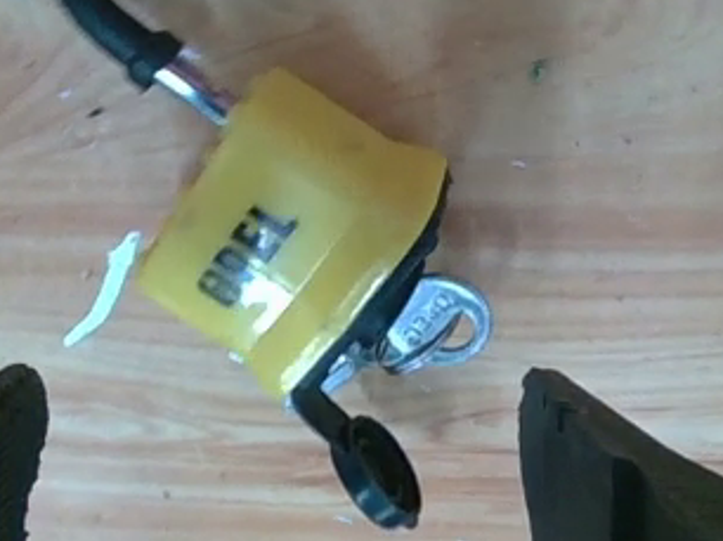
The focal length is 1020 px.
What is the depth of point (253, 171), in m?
0.160
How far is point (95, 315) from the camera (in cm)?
21.1
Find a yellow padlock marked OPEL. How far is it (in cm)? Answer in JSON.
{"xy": [294, 246], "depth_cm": 16.0}
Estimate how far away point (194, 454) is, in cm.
22.9
